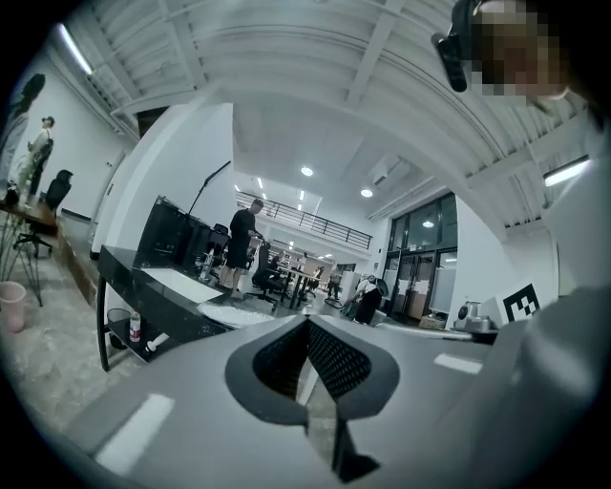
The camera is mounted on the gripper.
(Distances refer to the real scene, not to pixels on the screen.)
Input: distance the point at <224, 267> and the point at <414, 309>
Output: My estimate is 531 cm.
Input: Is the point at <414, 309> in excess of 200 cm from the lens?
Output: Yes
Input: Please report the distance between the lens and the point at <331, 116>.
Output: 118 cm from the camera.
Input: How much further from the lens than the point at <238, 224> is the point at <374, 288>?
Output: My estimate is 99 cm.
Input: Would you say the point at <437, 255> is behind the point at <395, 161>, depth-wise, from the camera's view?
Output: No
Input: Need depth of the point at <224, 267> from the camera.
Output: I'd estimate 212 cm.
